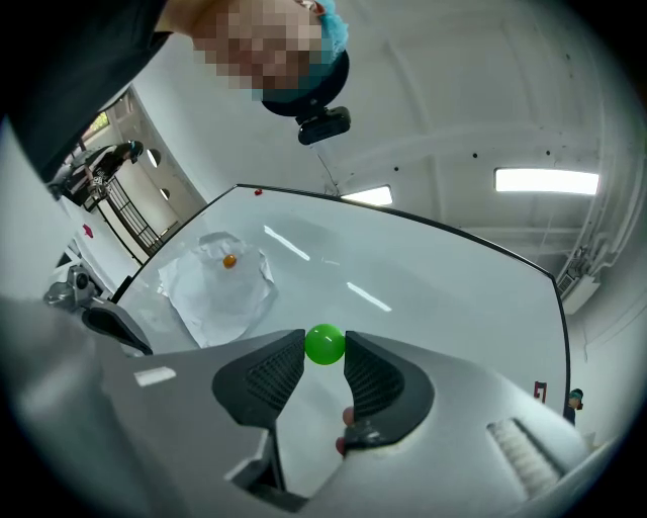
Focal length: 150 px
Depth check: is the small glossy green round magnet in front of the spot at (379, 268) from the camera's point of view? Format: JSON
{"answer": true}
Tell me the distance between the camera and the large white whiteboard at (435, 293). In mm, please. Format: JSON
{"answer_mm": 219}
